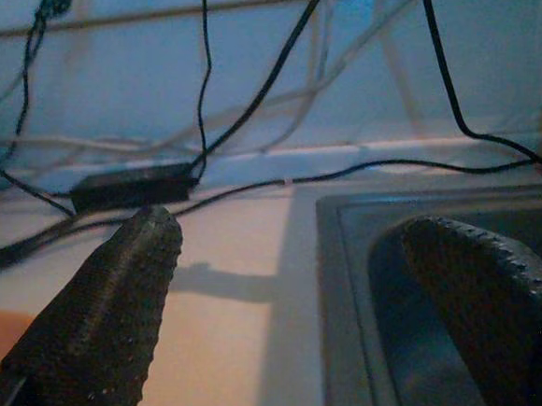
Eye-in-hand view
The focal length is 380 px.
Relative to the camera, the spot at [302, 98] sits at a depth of 40.4 centimetres.
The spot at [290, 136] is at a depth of 42.9 centimetres.
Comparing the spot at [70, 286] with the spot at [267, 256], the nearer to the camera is the spot at [70, 286].
